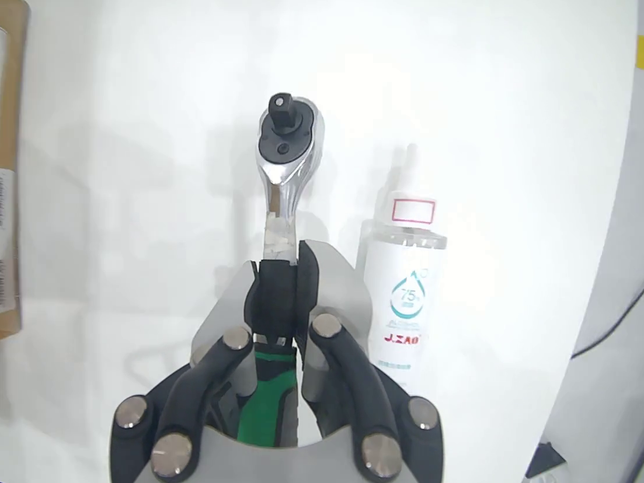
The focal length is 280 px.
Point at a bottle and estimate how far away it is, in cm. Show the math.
Location: (400, 268)
Endpoints: (365, 258), (439, 274)
Size in the image = √((439 − 365)² + (274 − 258)²) = 76 px
True size ≈ 3.7 cm
Depth = focal length × true size ÷ size in the image = 280 × 3.7 ÷ 76 = 13.6 cm
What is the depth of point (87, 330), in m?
0.194
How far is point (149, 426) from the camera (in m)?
0.065
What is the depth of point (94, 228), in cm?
18.4
